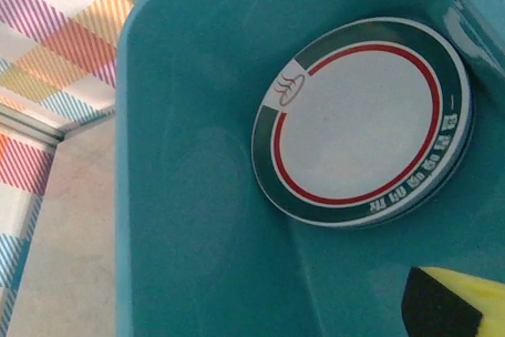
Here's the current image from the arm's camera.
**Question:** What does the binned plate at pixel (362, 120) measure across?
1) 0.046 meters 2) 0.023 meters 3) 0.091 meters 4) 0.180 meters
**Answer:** 4)

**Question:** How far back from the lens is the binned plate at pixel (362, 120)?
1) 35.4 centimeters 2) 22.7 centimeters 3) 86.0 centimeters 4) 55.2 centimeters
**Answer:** 1)

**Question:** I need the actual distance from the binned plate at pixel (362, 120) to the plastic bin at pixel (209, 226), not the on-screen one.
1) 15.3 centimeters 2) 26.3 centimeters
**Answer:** 1)

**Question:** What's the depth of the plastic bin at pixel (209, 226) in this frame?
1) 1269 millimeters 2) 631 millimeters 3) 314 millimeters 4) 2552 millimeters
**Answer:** 3)

